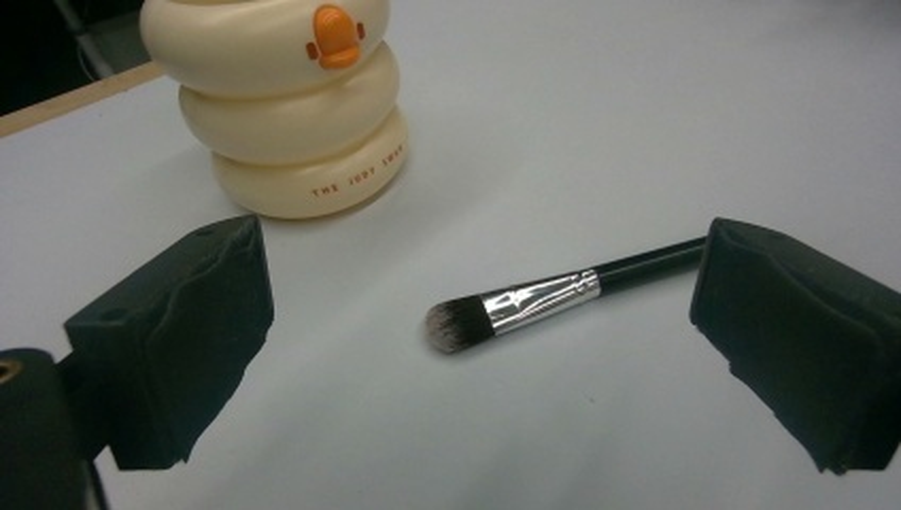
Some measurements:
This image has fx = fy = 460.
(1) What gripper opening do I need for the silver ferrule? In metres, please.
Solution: 0.014 m
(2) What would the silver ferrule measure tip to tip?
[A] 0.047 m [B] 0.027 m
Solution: [A] 0.047 m
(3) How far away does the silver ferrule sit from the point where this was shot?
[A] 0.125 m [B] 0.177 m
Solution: [B] 0.177 m
